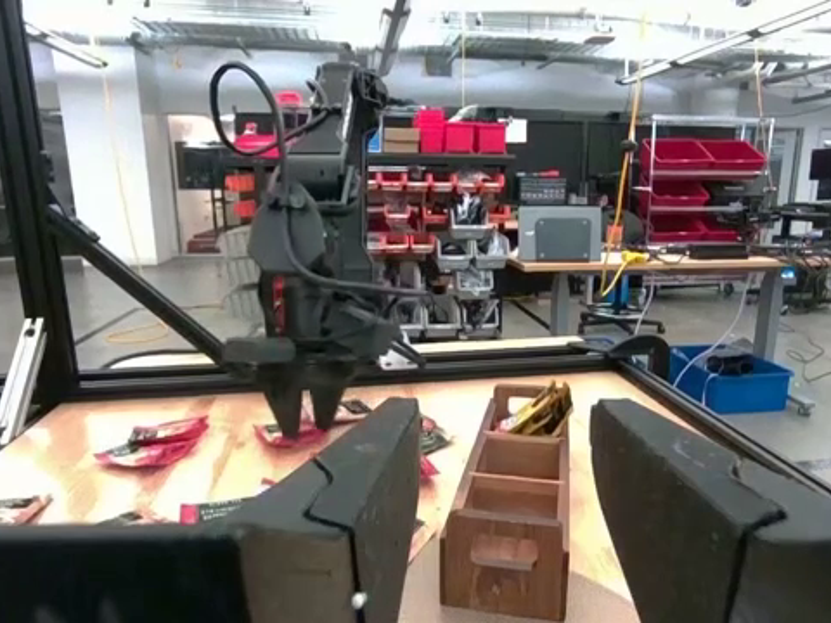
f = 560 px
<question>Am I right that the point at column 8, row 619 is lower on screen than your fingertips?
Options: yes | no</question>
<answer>yes</answer>
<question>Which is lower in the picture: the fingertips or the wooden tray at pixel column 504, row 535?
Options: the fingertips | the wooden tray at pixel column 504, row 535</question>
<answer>the wooden tray at pixel column 504, row 535</answer>
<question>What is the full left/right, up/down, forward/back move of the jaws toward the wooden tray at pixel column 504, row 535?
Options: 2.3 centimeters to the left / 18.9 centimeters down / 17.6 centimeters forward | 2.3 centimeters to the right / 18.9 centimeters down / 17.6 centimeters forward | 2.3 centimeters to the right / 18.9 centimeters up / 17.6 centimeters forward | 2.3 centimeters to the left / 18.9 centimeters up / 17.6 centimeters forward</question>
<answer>2.3 centimeters to the right / 18.9 centimeters down / 17.6 centimeters forward</answer>
